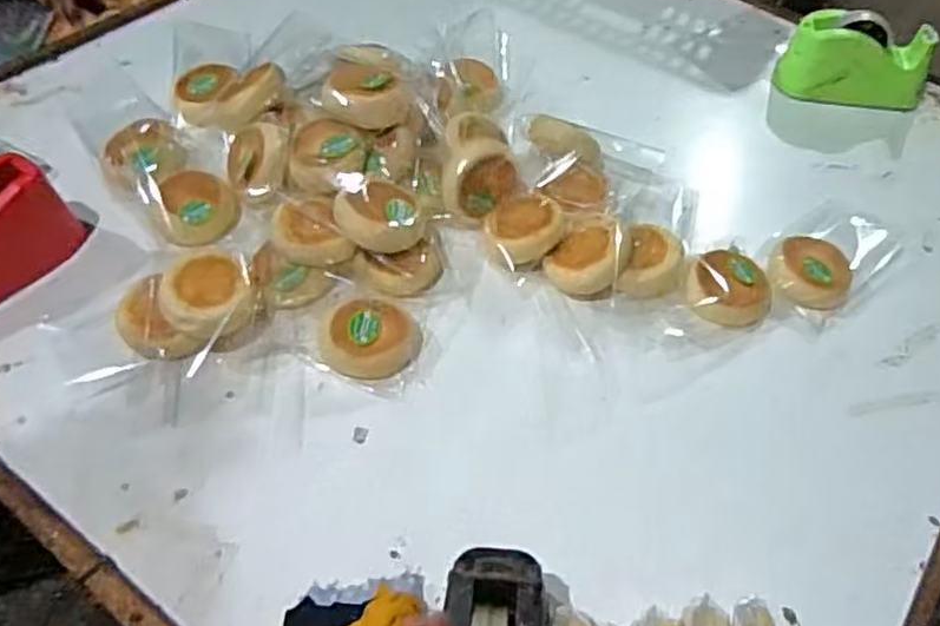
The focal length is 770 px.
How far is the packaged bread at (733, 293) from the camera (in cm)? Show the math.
Edge pixels: (684, 289), (771, 289)
Actual span ≈ 9.5 cm
Apparent span = 771 - 684 = 87 px
Depth = focal length × actual span / apparent span = 770 × 9.5 / 87 = 84.1 cm
